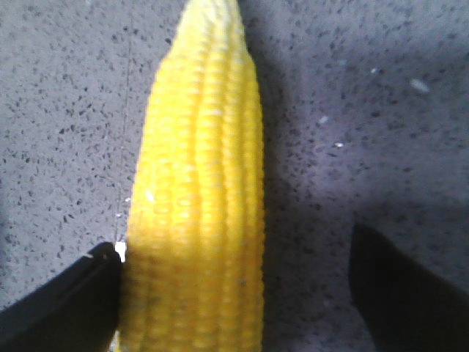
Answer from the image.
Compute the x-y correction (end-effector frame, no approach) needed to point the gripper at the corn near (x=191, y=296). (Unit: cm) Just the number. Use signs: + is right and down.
[-1.5, 0.3]

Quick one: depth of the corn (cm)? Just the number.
10.8

